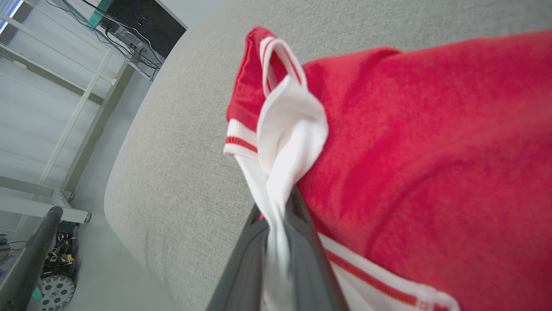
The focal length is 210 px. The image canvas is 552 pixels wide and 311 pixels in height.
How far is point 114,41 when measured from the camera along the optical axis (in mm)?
1016

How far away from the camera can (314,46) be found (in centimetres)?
19.4

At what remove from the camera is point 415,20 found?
0.497ft

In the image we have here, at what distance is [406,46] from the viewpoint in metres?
0.148

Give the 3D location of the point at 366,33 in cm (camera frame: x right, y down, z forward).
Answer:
(7.5, -10.0, 17.2)

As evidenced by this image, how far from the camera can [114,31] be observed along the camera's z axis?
0.978m

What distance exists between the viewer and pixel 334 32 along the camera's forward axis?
18.9cm

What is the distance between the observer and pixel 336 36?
0.612 feet

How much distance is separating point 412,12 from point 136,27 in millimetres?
1262

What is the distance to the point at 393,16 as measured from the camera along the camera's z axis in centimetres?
16.4

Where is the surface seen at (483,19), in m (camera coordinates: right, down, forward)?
(0.131, -0.085, 0.124)

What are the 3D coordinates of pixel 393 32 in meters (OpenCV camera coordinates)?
(0.090, -0.093, 0.158)

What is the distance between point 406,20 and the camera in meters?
0.156
